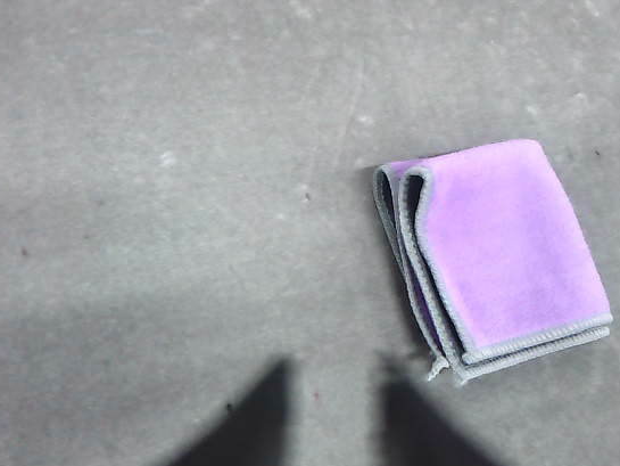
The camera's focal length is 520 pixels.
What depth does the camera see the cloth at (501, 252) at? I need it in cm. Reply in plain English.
Approximately 28.9 centimeters.

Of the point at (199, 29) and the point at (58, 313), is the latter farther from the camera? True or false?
false

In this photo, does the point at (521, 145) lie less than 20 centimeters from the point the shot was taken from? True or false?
false

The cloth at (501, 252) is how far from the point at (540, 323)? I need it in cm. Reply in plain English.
About 4.4 centimeters apart.

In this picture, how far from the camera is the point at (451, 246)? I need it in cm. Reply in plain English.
It's about 28.5 centimeters away.

